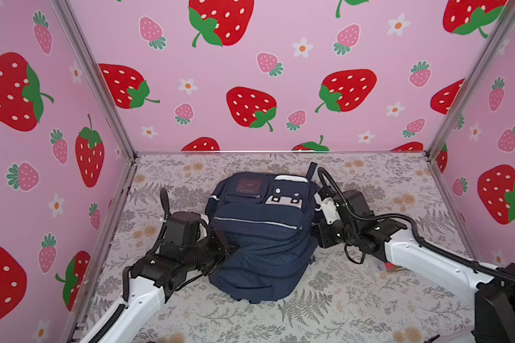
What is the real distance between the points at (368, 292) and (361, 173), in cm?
46.1
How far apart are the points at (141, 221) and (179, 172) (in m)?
0.239
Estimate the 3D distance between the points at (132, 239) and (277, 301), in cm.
49.7
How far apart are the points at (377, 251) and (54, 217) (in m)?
0.802
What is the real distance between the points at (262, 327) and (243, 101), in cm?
72.8
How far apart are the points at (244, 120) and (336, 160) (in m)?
0.386
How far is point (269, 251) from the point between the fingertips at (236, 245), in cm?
8.6
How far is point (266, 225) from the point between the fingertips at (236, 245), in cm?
9.5
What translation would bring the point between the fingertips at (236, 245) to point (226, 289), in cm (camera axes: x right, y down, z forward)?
-2.9, 11.8, 1.8
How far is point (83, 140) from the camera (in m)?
0.963
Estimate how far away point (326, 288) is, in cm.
90.4
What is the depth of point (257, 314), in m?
0.856
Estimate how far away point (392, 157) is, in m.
1.241
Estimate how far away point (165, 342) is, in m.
0.814
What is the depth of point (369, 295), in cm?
88.8
